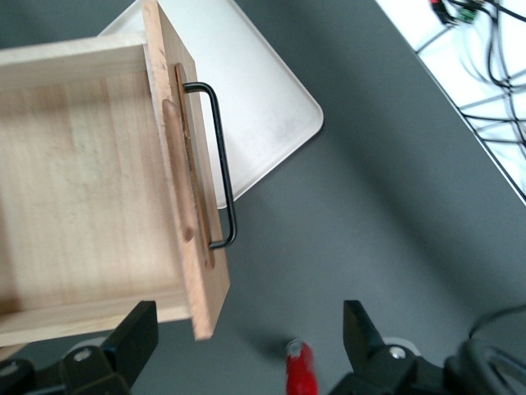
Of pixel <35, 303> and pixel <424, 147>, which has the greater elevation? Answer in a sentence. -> The one that's higher is pixel <35, 303>.
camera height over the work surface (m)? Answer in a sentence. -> The lens's height over the work surface is 0.577 meters.
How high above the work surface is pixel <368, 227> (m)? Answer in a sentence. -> Relative to the work surface, the height of pixel <368, 227> is 0.000 meters.
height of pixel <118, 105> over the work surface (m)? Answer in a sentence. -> Measured up from the work surface, pixel <118, 105> is at 0.209 meters.
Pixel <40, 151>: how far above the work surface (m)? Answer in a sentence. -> Pixel <40, 151> is 0.211 meters above the work surface.
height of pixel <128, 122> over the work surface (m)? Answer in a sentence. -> Pixel <128, 122> is 0.209 meters above the work surface.
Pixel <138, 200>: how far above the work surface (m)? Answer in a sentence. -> Relative to the work surface, the height of pixel <138, 200> is 0.210 meters.
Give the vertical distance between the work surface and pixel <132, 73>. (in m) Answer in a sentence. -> Pixel <132, 73> is 0.209 meters above the work surface.
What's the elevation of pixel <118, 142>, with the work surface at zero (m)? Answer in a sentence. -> Measured up from the work surface, pixel <118, 142> is at 0.209 meters.
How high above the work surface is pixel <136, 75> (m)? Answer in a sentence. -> Measured up from the work surface, pixel <136, 75> is at 0.209 meters.
